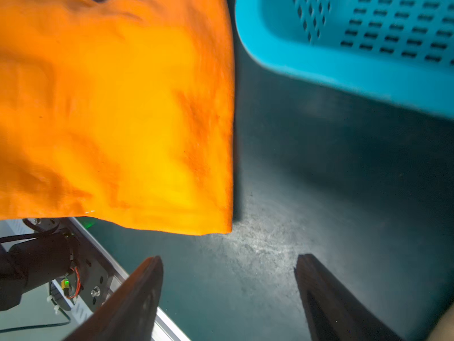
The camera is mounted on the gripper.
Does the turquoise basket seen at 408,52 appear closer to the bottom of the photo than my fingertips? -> no
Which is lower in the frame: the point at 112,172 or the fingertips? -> the fingertips
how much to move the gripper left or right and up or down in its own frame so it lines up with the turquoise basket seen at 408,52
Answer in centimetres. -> right by 14.6, up by 9.5
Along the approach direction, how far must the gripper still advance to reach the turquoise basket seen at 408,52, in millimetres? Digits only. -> 118
